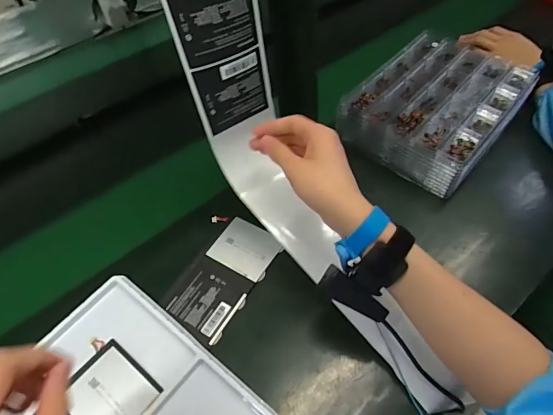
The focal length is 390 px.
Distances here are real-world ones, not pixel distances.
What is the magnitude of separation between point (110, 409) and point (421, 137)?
50.3 centimetres

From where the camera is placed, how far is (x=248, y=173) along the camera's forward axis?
19.37 inches

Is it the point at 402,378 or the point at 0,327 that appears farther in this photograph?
the point at 0,327

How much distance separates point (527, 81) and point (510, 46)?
0.484 ft

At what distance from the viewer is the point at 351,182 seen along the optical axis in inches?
14.53

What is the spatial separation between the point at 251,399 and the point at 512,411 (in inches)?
9.53

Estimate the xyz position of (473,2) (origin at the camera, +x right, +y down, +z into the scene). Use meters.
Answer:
(0.481, -0.499, 0.925)

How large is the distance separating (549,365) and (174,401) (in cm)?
35.9

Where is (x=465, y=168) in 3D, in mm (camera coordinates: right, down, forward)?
(253, -51, 507)

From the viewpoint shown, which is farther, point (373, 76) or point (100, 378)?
point (373, 76)

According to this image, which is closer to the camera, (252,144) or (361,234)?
(361,234)

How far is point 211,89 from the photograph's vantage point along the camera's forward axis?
40.9 cm

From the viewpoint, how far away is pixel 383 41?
83.1cm

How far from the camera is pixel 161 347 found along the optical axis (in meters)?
0.449

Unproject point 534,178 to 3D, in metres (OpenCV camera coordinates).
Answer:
(0.421, -0.048, 0.616)

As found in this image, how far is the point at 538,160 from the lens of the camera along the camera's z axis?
610mm

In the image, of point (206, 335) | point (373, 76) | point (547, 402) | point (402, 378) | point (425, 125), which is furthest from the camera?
point (373, 76)

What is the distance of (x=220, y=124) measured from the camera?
439 mm

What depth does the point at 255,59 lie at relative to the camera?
0.414m

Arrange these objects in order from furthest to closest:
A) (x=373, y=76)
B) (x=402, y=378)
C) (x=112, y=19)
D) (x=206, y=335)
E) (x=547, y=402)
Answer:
(x=112, y=19), (x=373, y=76), (x=206, y=335), (x=402, y=378), (x=547, y=402)

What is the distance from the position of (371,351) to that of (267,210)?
204 millimetres

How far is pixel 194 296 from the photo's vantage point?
489 millimetres

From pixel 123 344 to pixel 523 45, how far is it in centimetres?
81.2
